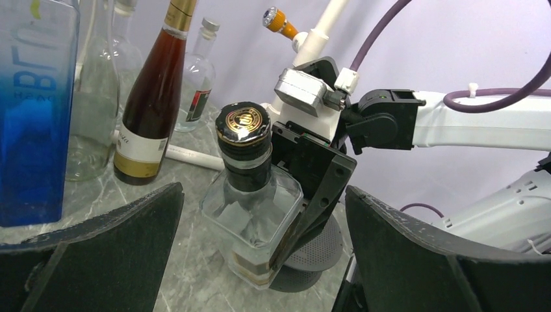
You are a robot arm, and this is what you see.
The straight-line distance between the gripper tips and the black-and-gold cap is 4 centimeters.
From the end effector fingertips to the blue bottle it is 23 centimeters.
